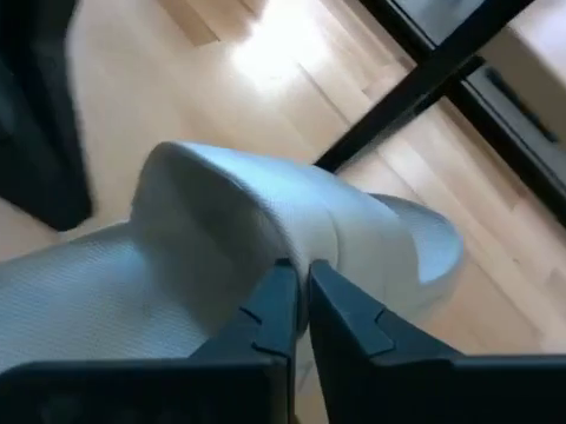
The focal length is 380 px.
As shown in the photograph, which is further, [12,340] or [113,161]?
[113,161]

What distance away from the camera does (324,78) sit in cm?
30.3

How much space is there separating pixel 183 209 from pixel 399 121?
0.311 ft

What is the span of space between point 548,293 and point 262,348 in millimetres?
330

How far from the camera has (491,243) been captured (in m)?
0.305

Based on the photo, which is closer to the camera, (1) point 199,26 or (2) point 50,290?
(2) point 50,290

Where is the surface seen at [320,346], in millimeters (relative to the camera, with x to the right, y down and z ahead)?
(9, 31, 89)

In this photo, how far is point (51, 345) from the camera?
5.03 inches

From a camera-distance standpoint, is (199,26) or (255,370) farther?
(199,26)

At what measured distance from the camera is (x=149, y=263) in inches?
5.79

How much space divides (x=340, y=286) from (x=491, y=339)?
22.6 cm

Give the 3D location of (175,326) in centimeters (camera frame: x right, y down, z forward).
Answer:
(-4.0, 4.2, 13.9)

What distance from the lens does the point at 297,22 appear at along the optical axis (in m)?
0.319

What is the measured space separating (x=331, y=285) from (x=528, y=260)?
0.296m

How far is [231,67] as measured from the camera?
0.868ft

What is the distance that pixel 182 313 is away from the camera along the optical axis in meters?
0.141

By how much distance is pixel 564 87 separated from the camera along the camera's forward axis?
0.412 ft

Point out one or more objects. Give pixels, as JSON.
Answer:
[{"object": "strap", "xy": [251, 242]}]
